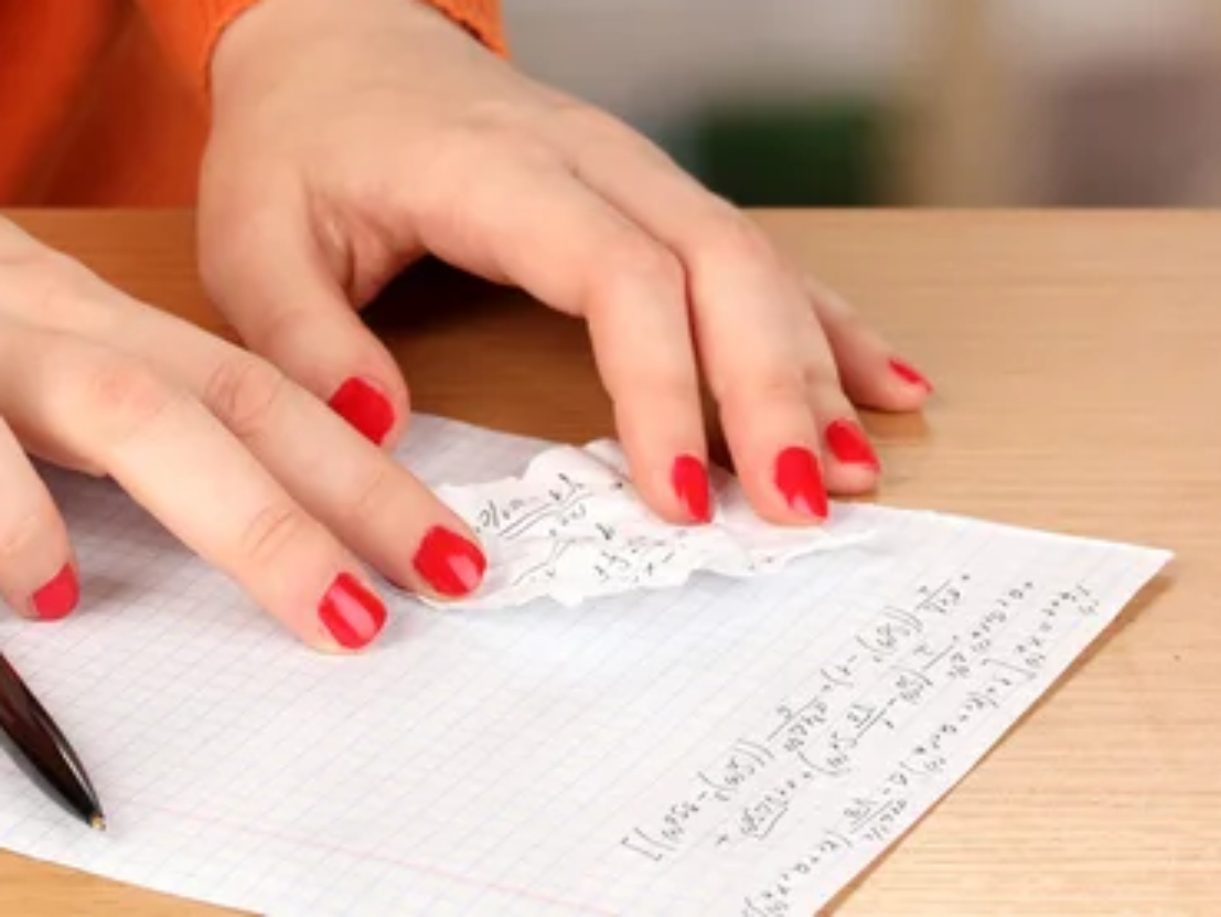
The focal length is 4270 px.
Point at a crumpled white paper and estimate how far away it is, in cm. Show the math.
Pixel: (620, 534)
Edges: (438, 494), (871, 534)
Size in the image = √((871 - 438)² + (534 - 494)²) = 435 px
Real size ≈ 8.1 cm
Depth = focal length · real size / size in the image = 4270 · 8.1 / 435 = 79.5 cm
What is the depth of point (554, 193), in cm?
87.9
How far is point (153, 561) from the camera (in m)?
0.81
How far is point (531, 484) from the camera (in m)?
0.82
